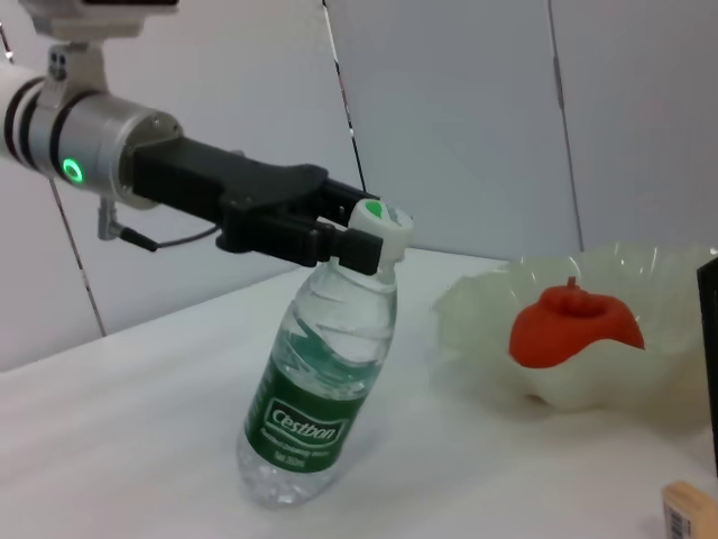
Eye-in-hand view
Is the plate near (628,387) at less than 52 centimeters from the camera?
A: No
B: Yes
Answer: B
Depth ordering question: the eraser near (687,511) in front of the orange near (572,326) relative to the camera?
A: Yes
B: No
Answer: A
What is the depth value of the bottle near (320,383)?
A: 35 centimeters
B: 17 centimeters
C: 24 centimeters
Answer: A
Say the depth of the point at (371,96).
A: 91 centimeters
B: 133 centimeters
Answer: A
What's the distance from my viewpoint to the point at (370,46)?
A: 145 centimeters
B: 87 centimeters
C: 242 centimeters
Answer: B
